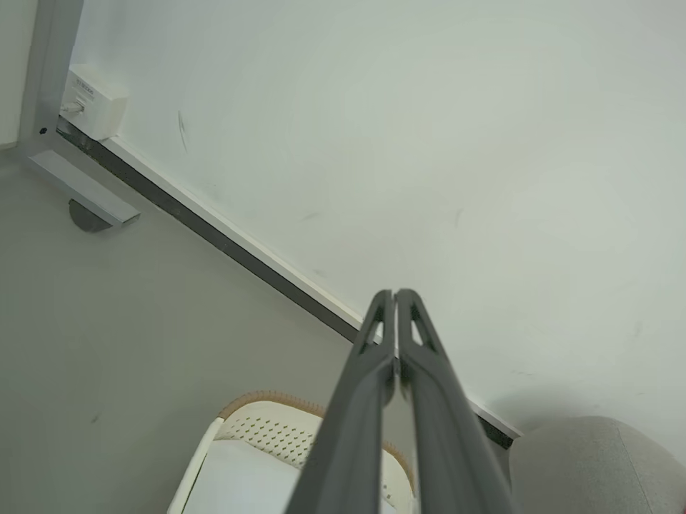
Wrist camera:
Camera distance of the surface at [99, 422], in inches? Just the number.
17.8
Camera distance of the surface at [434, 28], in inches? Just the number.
18.8
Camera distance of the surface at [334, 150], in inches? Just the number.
23.6
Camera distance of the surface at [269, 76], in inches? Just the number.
22.5
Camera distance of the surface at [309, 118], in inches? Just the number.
23.0
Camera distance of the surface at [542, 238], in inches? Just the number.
22.4
